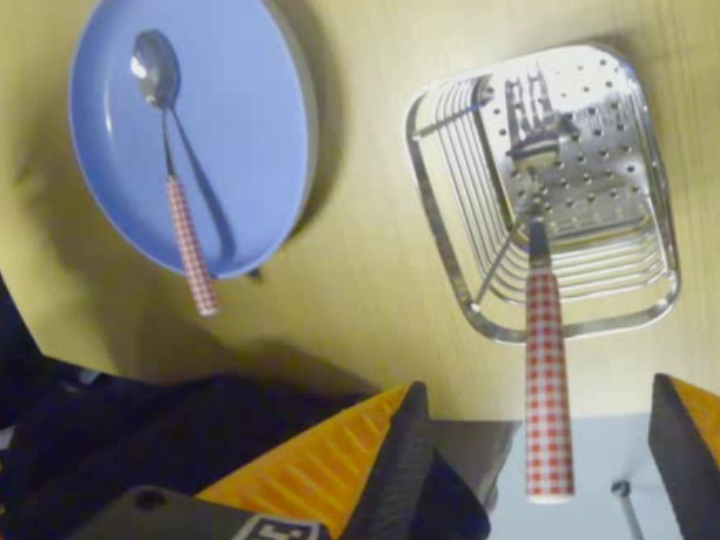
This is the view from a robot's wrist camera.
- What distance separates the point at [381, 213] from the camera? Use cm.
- 30.3 centimeters
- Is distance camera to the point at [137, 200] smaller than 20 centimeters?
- no
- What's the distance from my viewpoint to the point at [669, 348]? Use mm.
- 263 millimeters
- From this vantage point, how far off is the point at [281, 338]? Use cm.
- 38.0 centimeters
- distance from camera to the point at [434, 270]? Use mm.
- 307 millimeters
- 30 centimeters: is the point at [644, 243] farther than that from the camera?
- no
